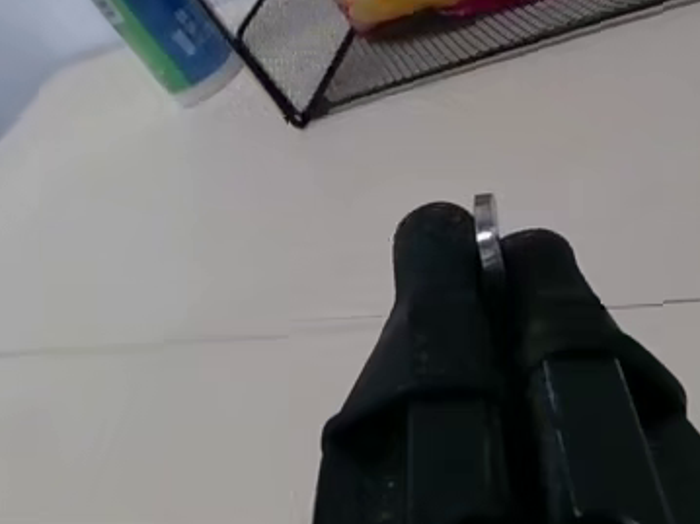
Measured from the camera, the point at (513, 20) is 38 centimeters away.
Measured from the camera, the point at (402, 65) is 42 centimeters away.
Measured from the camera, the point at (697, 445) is 7 centimeters away.
